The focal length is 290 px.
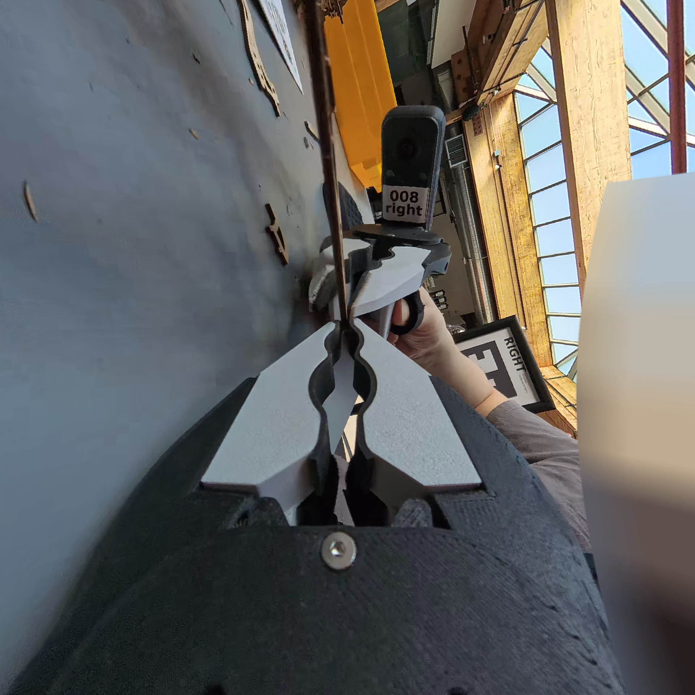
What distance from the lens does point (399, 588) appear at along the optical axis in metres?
0.046

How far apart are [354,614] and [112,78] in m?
0.148

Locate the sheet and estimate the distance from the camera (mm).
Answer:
(328, 150), 92 mm

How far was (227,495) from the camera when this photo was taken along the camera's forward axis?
6.3cm

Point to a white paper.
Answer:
(282,37)

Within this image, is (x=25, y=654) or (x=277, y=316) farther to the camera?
(x=277, y=316)

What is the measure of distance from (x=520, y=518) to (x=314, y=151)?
35.5cm

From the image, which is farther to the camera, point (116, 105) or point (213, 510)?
point (116, 105)

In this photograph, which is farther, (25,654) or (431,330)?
(431,330)

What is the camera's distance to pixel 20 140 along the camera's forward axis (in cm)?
6.2

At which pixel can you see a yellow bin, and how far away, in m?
(357, 94), 0.481 m

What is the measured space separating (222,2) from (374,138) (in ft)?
1.217

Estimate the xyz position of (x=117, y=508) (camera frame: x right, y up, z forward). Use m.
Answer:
(-0.050, -0.035, 0.064)

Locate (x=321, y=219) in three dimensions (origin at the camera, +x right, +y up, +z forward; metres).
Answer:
(-0.025, 0.121, 0.277)

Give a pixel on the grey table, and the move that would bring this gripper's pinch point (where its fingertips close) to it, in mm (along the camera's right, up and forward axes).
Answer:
(131, 300), offset (-57, -2, -75)

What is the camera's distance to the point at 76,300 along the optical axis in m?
0.065

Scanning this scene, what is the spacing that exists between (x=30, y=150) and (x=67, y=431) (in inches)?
2.42

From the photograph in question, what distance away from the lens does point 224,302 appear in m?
0.114

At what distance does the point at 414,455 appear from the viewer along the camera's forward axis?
0.230ft

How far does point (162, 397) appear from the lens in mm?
80

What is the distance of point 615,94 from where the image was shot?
10.706 ft
